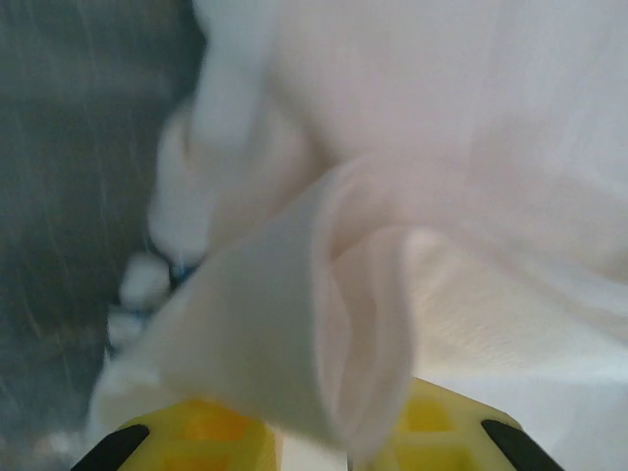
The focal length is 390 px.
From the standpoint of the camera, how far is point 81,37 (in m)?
0.083

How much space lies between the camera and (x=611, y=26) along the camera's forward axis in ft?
0.509

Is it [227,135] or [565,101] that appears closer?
[227,135]

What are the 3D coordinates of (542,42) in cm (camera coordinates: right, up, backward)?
(8.6, 7.2, -14.1)

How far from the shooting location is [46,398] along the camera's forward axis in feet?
0.317

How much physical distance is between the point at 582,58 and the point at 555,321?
110mm

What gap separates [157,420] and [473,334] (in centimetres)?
12.9

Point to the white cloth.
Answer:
[343,325]

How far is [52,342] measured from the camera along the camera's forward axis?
0.310 feet

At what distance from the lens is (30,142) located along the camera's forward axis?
0.084 meters

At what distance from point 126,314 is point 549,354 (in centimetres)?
17.3

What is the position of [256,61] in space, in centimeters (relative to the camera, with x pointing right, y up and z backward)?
(-1.4, 4.6, -10.1)

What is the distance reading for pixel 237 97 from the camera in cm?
10.2

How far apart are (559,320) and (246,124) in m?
0.159

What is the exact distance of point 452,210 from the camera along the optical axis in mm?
148

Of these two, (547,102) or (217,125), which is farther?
(547,102)

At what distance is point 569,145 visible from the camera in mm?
161

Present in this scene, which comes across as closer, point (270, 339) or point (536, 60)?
point (270, 339)
